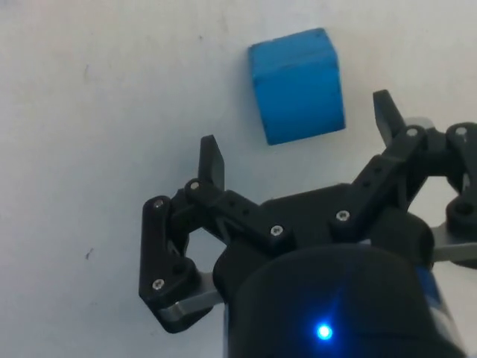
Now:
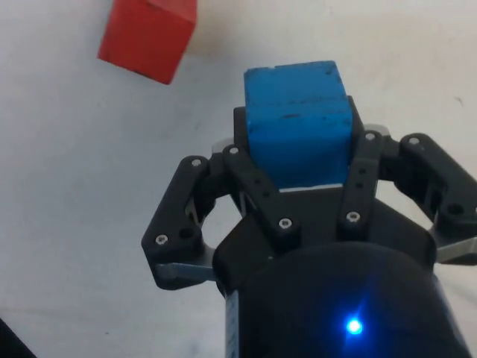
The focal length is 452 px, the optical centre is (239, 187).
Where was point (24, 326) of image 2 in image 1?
out of view
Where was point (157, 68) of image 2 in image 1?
out of view
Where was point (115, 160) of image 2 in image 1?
[1, 137]
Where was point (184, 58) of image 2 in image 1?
out of view
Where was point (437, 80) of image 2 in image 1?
out of view
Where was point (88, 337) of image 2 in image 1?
out of view
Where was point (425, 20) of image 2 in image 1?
out of view
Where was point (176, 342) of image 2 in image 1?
out of view
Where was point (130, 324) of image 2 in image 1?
out of view
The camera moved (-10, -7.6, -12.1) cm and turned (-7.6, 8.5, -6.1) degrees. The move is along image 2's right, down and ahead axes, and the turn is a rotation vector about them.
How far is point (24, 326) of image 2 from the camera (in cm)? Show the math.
Match in image 1: out of view, so can't triangulate
Depth ≈ 61.0 cm
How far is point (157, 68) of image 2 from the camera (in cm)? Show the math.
Match in image 1: out of view, so can't triangulate
Depth ≈ 29.9 cm
